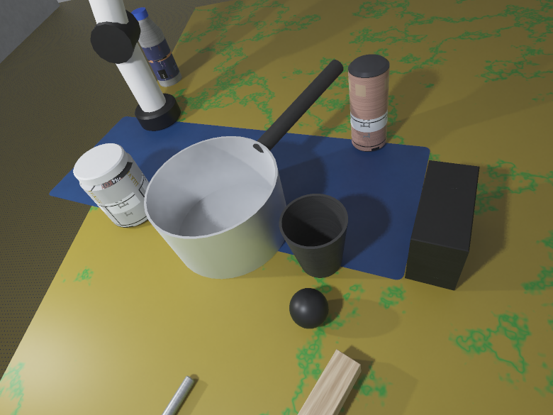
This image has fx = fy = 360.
Taking depth into account, the can at pixel (369, 101) and the block at pixel (443, 224) are 207 mm apart.
Taking depth into account, the spot at (216, 175) and the ball at pixel (308, 308) are 261 mm apart.
Taking depth into account, the spot at (356, 317) and the cup at pixel (315, 230) are 113 mm apart.
Taking depth into account, the spot at (469, 263) and the spot at (86, 150) are 2456 mm apart.
Taking depth into account, the spot at (420, 258) and the spot at (287, 376) are 183 mm apart.
Measured from the camera, the spot at (469, 263) is 405 mm away.
From the viewpoint of this photo, the can at pixel (369, 101) is 478 mm away.
Of the two, the cup at pixel (315, 230) and the ball at pixel (308, 308), the one nearest the camera is the ball.
